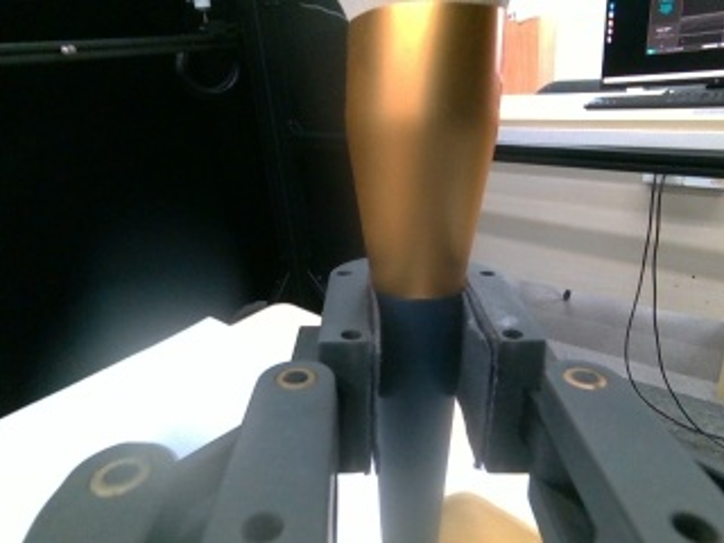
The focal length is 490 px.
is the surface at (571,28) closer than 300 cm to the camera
Yes

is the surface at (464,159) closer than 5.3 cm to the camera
No

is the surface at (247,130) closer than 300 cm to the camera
Yes

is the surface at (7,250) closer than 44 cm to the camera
No

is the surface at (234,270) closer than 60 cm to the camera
No

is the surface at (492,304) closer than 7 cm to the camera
No

